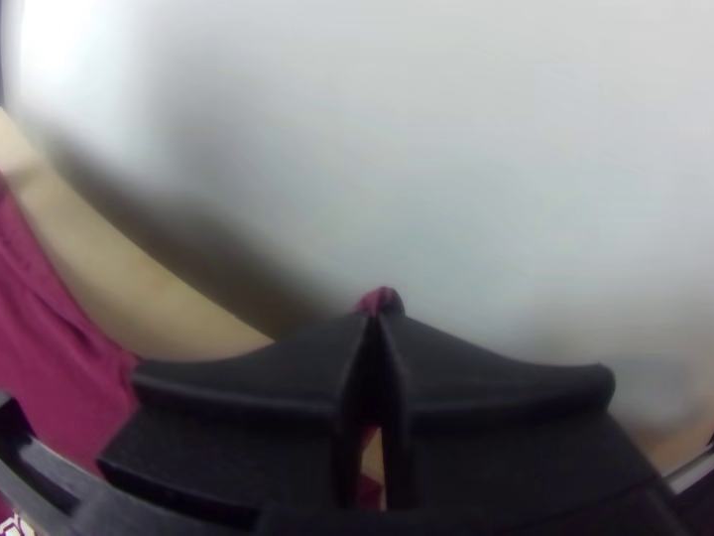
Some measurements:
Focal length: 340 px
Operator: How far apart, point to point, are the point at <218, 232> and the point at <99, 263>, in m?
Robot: 0.150
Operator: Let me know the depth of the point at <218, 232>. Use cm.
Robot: 35.2
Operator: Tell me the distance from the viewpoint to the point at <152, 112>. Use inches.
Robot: 11.6
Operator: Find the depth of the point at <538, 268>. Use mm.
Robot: 237
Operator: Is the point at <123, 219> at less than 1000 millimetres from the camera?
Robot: Yes.
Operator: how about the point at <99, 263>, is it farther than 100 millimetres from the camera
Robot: Yes.
